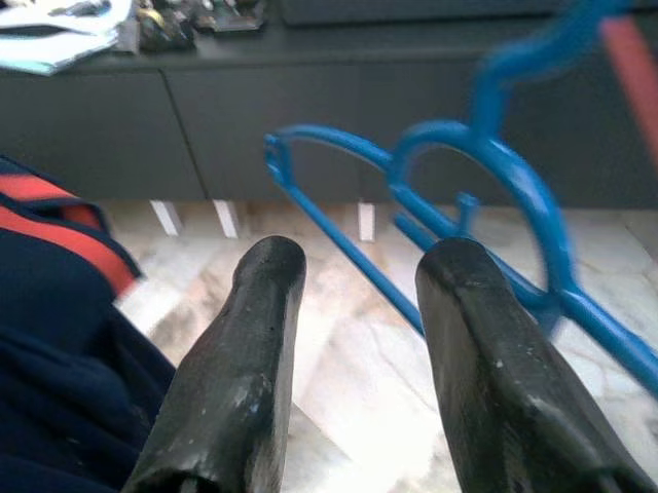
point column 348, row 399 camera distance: 82 centimeters
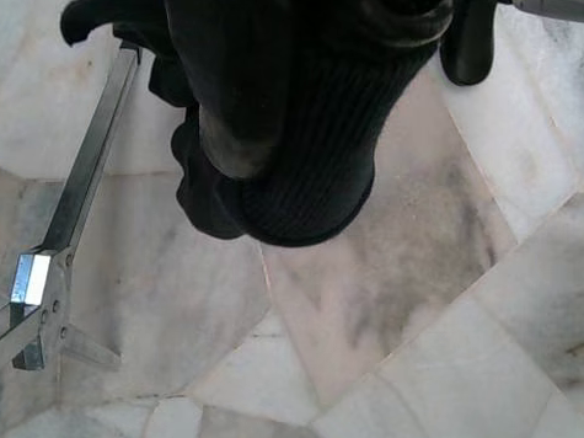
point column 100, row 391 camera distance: 71 centimeters
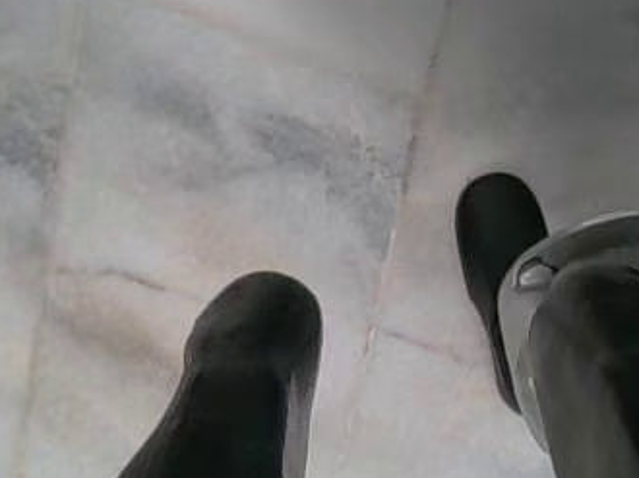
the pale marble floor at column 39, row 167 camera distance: 62 centimeters
